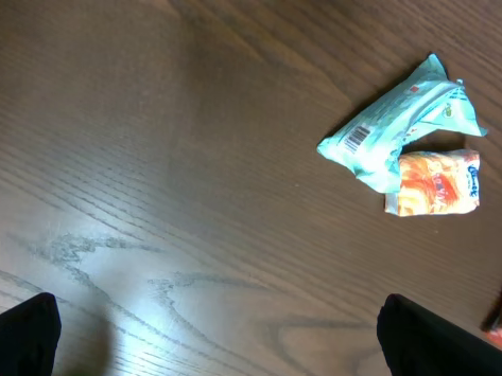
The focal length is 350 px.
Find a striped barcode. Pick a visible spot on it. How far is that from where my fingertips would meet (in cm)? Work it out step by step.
Where the fingertips would meet: at (214, 313), depth ≈ 9.5 cm
Striped barcode: at (360, 132), depth ≈ 27.8 cm
Ahead = object depth − fingertip depth = 27.8 − 9.5 = 18.3 cm
Right of the fingertips ≈ 11.6 cm
Down from the fingertips ≈ -8.1 cm
Total distance = √(ahead² + right² + down²) = √(18.3² + 11.6² + (-8.1)²) = 23.1 cm
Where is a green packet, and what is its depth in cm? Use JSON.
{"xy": [426, 106], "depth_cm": 26.1}
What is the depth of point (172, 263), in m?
0.305
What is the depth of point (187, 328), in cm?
31.8
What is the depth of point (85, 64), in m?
0.268
